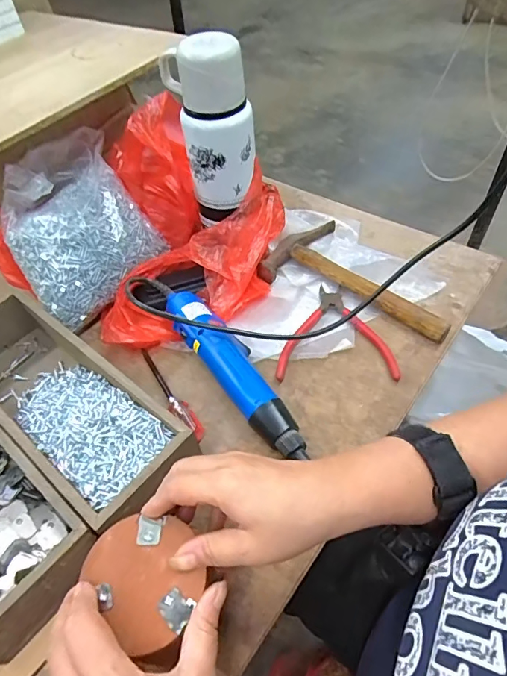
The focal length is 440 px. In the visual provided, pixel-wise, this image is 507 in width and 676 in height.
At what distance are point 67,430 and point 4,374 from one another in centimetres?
14.1

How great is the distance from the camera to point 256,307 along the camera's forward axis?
1.757 feet

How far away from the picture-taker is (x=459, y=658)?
177 mm

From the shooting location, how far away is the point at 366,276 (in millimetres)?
558

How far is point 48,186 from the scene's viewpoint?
0.48 m

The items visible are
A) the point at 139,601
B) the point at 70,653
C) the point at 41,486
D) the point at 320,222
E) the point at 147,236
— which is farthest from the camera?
the point at 320,222

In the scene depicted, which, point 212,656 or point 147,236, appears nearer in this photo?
point 212,656

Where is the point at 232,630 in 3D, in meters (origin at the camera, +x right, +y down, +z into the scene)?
(-0.016, 0.223, 0.338)

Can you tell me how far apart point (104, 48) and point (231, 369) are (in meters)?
0.45

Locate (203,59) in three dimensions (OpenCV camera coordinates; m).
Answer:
(-0.045, -0.246, 0.392)

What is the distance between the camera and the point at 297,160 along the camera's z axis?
2109 millimetres

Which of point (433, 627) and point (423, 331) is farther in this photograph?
point (423, 331)

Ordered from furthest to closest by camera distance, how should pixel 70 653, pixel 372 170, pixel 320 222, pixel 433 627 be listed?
pixel 372 170, pixel 320 222, pixel 70 653, pixel 433 627

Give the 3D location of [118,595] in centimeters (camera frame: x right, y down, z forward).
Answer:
(-8.1, 15.5, 26.8)

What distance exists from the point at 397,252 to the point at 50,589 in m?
0.52

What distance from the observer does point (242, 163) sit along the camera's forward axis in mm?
464

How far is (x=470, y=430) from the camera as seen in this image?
28.4cm

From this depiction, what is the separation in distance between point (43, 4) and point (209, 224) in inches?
19.90

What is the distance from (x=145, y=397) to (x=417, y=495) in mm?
227

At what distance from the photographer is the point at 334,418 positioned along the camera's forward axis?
442 mm

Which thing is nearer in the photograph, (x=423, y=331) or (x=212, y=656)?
(x=212, y=656)

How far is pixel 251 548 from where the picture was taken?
0.25 metres

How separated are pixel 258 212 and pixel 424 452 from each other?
13.72 inches
